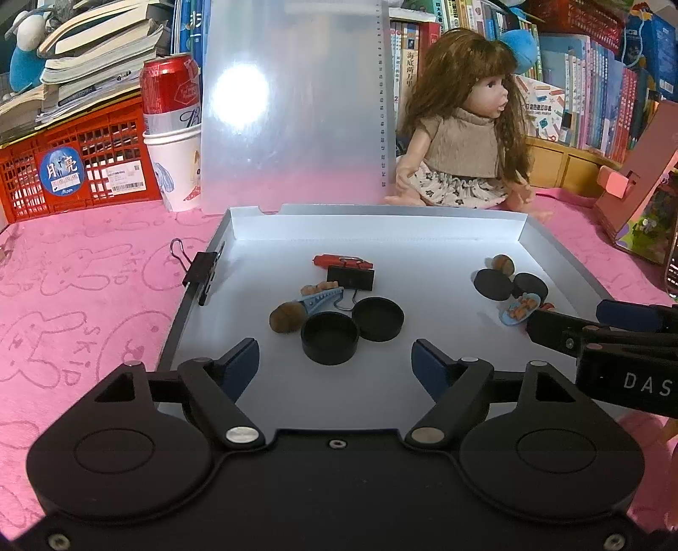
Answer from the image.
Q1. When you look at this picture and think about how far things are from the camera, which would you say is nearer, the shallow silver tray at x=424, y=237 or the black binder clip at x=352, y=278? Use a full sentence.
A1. Of the shallow silver tray at x=424, y=237 and the black binder clip at x=352, y=278, the camera is closer to the black binder clip.

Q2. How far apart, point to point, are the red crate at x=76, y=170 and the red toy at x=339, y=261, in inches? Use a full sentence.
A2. Measured point to point, the red crate at x=76, y=170 and the red toy at x=339, y=261 are 16 inches apart.

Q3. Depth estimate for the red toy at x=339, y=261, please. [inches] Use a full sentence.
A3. In this image, the depth of the red toy at x=339, y=261 is roughly 9 inches.

